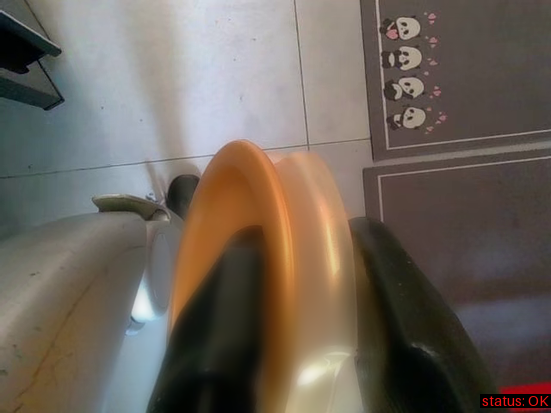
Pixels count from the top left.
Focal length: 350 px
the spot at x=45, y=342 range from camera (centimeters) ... 13.1
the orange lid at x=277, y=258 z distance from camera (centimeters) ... 7.9
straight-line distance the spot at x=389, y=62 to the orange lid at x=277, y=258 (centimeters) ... 61.6
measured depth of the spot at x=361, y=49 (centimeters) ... 59.9
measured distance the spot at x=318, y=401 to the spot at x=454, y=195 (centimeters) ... 64.4
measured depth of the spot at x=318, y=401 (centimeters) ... 8.0
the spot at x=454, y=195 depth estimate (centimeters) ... 63.6
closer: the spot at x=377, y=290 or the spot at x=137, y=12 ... spot at x=377, y=290
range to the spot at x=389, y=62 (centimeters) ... 60.2
